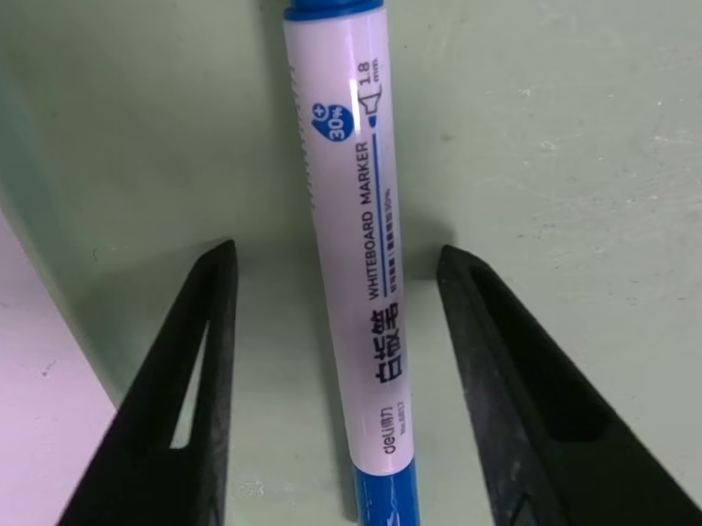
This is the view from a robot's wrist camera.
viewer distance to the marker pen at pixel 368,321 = 12 centimetres
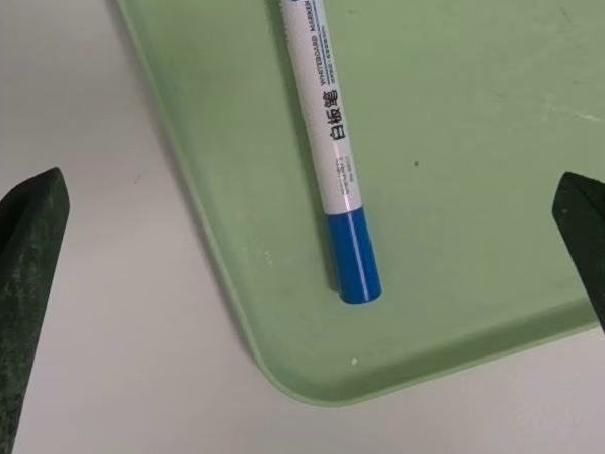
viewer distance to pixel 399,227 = 27 centimetres
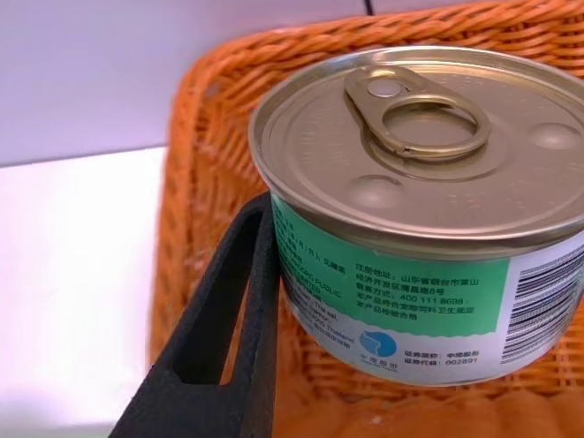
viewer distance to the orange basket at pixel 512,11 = 23 centimetres
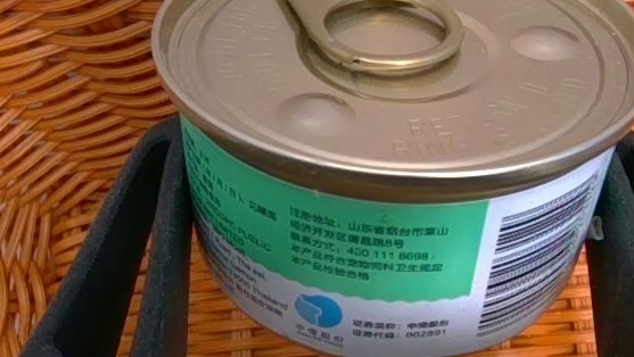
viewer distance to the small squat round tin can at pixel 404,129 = 9 centimetres
